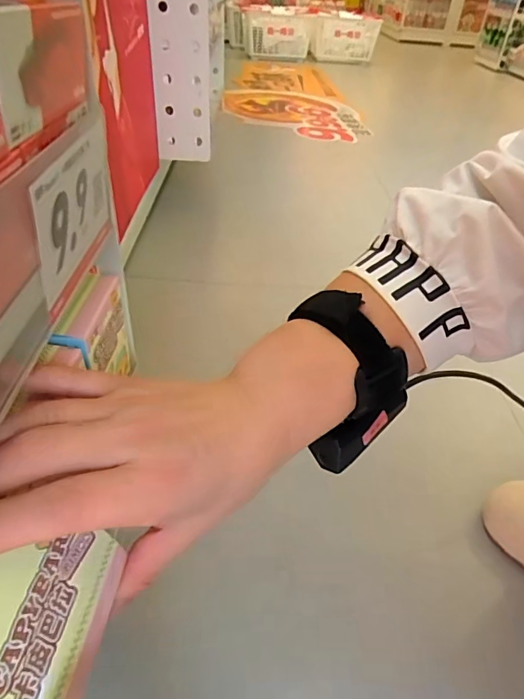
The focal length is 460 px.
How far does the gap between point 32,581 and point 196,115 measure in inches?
33.36

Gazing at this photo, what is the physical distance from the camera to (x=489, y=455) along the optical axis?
0.528 m

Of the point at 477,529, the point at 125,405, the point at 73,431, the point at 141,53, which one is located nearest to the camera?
the point at 73,431

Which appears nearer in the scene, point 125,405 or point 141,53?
point 125,405

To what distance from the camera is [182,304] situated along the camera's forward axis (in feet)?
2.515

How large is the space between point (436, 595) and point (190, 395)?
0.335m

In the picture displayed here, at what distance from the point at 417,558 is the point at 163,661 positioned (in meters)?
0.240

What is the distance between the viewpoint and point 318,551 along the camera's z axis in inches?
17.24

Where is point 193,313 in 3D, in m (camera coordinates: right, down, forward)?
(-0.114, -0.059, 0.765)

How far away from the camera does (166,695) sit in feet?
1.119

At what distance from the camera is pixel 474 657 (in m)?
0.378

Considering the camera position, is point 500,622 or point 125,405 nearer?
point 125,405

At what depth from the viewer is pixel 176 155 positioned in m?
0.886

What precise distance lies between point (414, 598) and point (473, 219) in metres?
0.338

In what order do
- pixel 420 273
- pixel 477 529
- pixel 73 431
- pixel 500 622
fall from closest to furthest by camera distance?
pixel 73 431 < pixel 420 273 < pixel 500 622 < pixel 477 529

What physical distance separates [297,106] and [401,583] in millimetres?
1916

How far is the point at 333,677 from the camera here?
0.357 meters

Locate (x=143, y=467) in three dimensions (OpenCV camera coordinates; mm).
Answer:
(-46, 45, 178)

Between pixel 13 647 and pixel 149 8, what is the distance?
33.94 inches

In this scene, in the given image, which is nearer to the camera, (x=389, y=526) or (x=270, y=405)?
(x=270, y=405)

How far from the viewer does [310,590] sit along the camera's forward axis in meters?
0.411

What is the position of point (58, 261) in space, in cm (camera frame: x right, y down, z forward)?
(-8.7, -3.8, 19.9)

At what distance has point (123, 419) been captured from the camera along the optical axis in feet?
0.620
